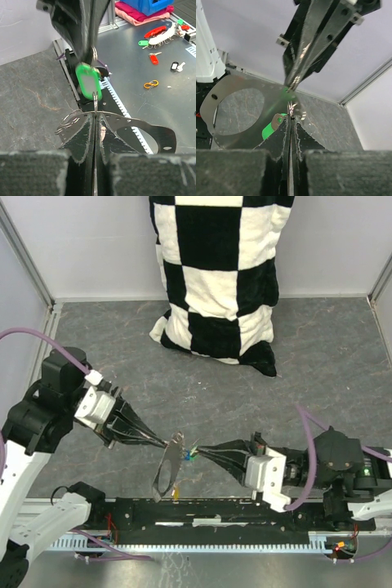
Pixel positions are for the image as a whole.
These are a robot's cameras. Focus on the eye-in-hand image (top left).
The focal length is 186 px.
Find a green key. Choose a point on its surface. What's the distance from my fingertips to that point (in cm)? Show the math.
Where the fingertips would meet: at (95, 117), depth ≈ 14.9 cm
Green key: at (88, 81), depth ≈ 17.6 cm
Forward = object depth - fingertip depth = 17.6 - 14.9 = 2.7 cm
Right of the fingertips ≈ -0.7 cm
Down from the fingertips ≈ -3.0 cm
Total distance = √(forward² + right² + down²) = √(2.7² + (-0.7)² + (-3.0)²) = 4.1 cm
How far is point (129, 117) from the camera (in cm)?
55.9
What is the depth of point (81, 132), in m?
0.10
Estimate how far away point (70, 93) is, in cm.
64.8
